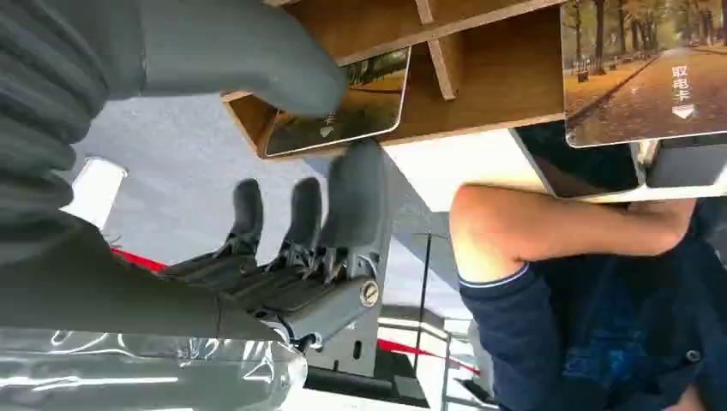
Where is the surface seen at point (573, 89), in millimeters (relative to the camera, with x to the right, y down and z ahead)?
(74, -42, 130)

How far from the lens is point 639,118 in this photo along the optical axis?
0.387 feet

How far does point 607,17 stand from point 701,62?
34 mm

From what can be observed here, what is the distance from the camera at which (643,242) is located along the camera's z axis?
0.386m

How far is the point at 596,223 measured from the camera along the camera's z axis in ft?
1.281

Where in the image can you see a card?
[351,111]

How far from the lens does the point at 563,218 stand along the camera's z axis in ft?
1.290

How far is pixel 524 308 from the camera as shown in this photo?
39.7cm

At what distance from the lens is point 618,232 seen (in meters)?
0.388

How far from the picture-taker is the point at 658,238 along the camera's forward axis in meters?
0.383

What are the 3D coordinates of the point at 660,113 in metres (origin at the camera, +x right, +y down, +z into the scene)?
(0.093, -0.030, 0.115)

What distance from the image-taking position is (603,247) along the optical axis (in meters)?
0.394

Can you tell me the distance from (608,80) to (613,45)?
1.4 cm

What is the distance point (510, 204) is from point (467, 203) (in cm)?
4.6

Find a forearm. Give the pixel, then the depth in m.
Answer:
[549, 228], 0.391 m

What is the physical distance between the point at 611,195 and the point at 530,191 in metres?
0.080
